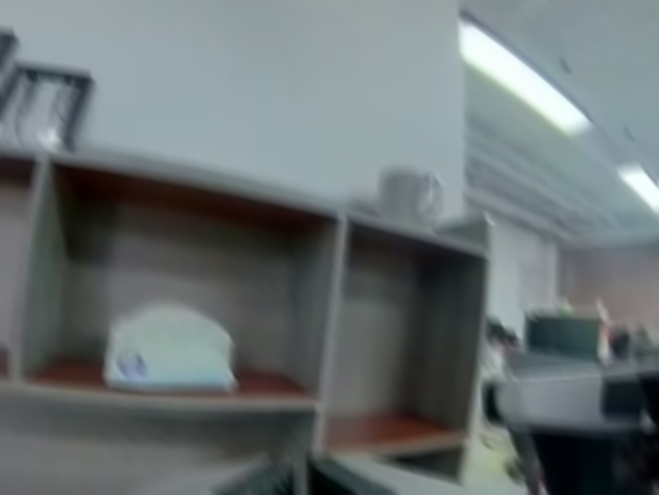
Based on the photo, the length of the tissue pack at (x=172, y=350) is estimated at 12.4 cm.
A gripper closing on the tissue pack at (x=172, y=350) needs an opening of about 8.6 cm.
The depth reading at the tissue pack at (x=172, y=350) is 33.3 cm.
